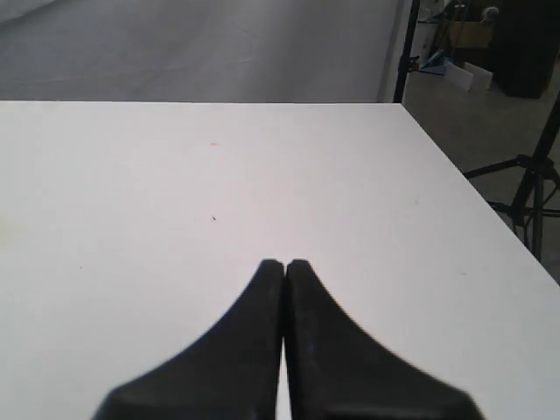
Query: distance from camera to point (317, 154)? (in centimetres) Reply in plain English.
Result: Point (317, 154) sits about 56.4 cm away.
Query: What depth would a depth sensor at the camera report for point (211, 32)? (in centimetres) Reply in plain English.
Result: Around 114.1 cm.
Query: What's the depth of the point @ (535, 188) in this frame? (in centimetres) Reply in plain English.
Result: Around 122.3 cm.
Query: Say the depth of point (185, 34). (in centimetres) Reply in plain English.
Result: 113.5 cm from the camera.
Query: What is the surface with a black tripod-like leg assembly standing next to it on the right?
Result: The black leg assembly stands next to the white table.
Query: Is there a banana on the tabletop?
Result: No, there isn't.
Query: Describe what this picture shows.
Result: A dark two-fingered gripper reaches over a mostly bare white tabletop, with a grey backdrop behind it and black stand legs on the right.
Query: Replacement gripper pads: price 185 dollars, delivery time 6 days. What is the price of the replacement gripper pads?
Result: The replacement gripper pads cost 185 dollars.
